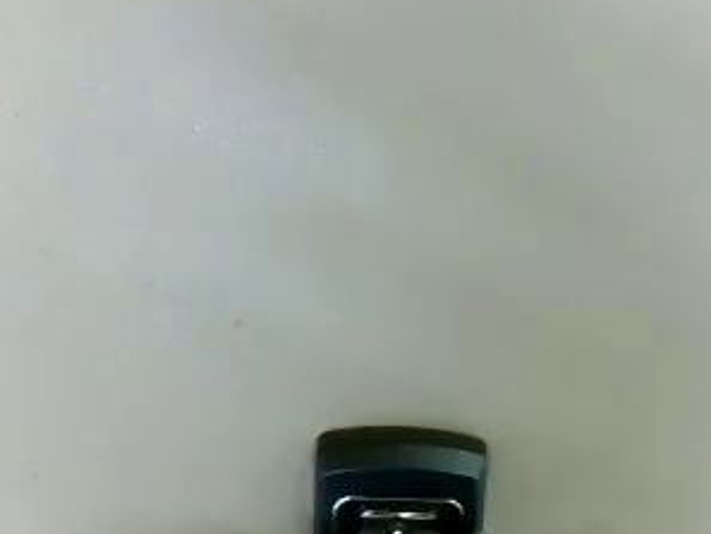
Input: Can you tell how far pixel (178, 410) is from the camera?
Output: around 16.3cm
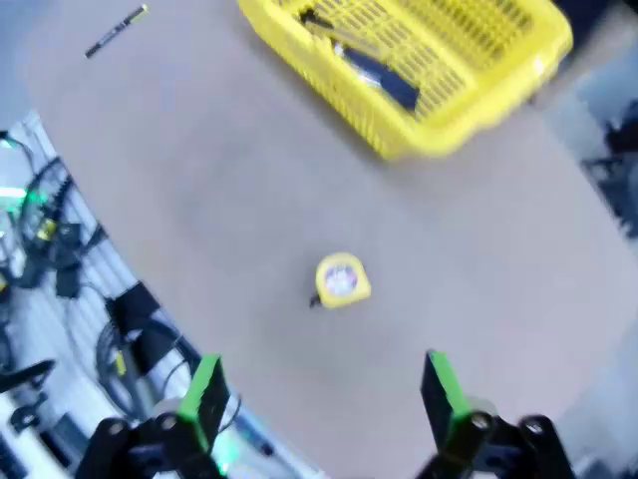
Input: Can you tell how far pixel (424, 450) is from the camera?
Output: around 43.5cm
